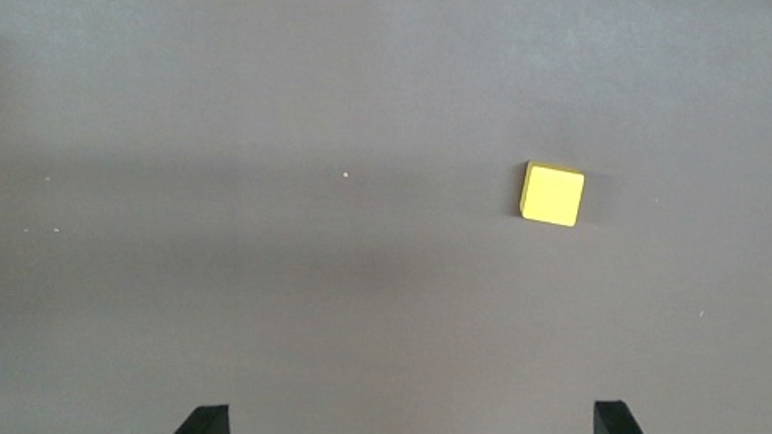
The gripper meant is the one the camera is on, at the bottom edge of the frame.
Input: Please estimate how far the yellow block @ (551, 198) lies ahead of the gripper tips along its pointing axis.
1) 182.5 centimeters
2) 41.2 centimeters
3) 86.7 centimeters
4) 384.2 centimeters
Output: 2) 41.2 centimeters
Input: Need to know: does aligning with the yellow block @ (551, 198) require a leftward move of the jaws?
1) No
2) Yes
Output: 1) No
